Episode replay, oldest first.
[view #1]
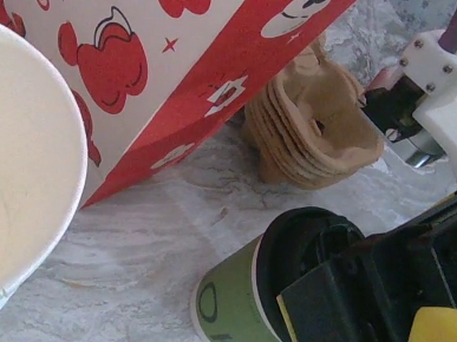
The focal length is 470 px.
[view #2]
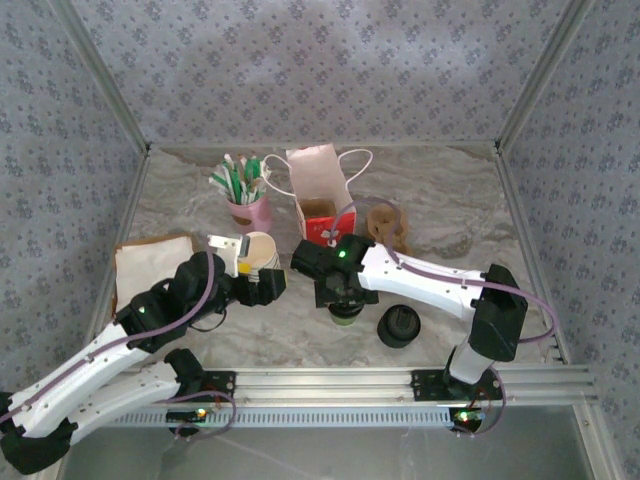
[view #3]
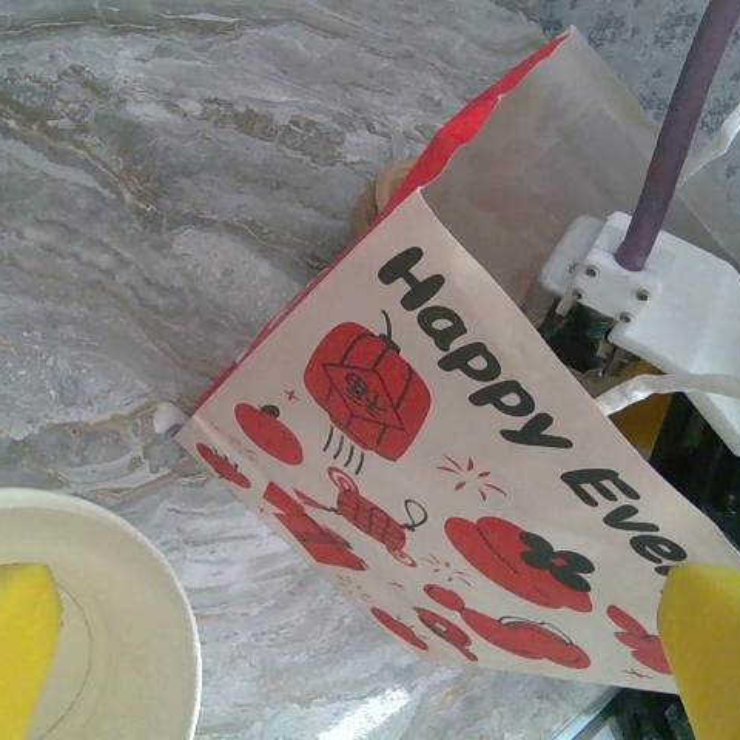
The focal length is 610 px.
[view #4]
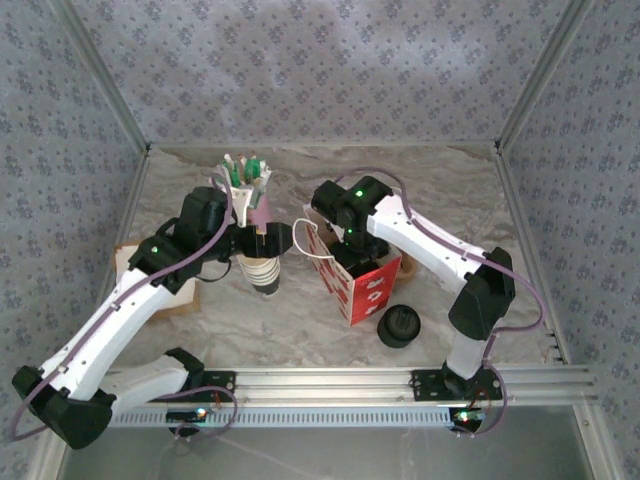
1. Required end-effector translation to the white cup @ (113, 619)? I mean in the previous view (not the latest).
Left 0.079 meters, down 0.086 meters and forward 0.072 meters.
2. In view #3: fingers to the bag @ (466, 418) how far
0.090 meters.
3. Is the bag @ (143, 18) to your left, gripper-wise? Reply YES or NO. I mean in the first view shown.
YES.
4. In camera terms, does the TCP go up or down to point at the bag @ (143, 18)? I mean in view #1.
Up.
